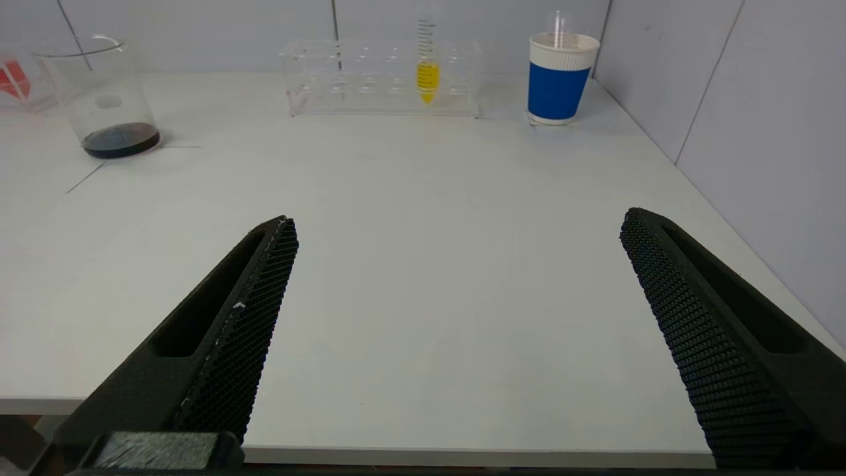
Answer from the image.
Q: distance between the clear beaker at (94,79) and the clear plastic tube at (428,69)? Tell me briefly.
About 33.8 cm.
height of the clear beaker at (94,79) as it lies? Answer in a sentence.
I'd say 10.4 cm.
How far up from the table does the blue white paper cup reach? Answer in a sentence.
It's 8.9 cm tall.
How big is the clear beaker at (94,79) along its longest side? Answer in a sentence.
I make the clear beaker at (94,79) about 13.0 cm.
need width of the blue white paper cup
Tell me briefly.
About 6.4 cm, judging by the image.
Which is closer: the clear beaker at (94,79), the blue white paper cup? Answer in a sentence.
The clear beaker is in front.
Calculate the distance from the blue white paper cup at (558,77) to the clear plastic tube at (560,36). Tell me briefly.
~6.9 cm
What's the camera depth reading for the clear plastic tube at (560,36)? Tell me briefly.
Estimated at 50.9 cm.
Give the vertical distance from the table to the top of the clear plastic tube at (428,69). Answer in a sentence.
Its top is 9.8 cm up.
